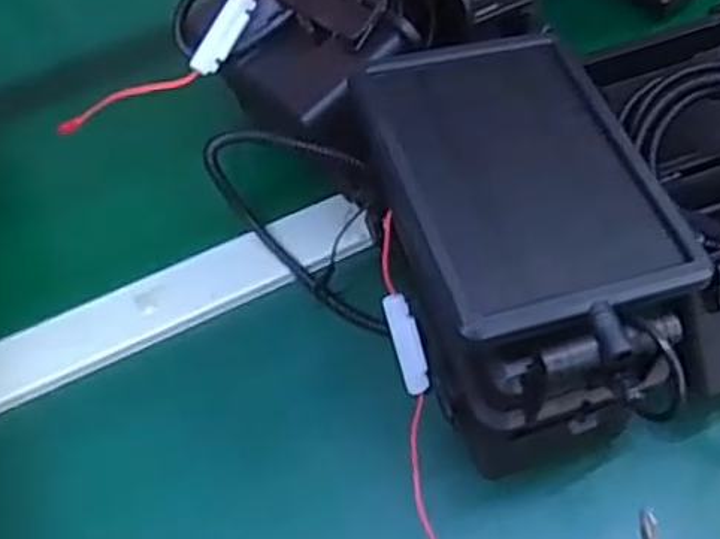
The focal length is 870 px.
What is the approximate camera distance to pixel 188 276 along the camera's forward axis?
21.60 inches

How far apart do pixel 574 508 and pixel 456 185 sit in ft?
0.631

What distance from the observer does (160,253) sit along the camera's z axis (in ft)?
2.427

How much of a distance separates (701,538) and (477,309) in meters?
0.197

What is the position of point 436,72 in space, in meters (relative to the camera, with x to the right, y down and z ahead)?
(0.039, -0.099, 0.426)

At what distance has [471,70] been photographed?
1.407 feet

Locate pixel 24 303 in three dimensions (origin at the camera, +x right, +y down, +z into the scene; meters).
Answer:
(-0.260, 0.024, 0.699)

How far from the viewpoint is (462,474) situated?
47.8cm

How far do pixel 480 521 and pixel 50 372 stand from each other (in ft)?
0.847

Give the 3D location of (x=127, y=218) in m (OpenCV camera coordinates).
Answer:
(-0.189, -0.044, 0.725)

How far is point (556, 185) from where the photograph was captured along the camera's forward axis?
15.65 inches

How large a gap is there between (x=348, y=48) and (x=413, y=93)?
67mm

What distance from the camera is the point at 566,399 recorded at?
385 millimetres

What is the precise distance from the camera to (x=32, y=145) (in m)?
0.683

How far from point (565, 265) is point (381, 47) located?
0.166 m

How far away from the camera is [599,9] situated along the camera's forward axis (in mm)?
644

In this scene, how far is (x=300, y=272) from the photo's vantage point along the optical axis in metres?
0.539

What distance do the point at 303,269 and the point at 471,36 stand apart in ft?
0.573
